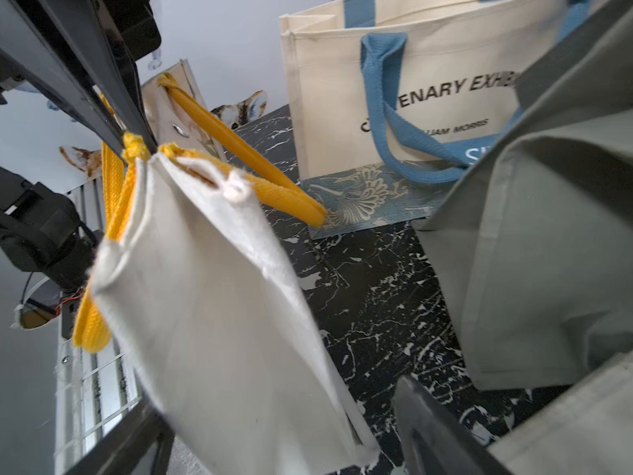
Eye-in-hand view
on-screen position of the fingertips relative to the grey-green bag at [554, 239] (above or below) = below
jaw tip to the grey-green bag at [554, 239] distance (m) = 0.23
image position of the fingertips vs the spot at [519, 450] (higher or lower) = higher
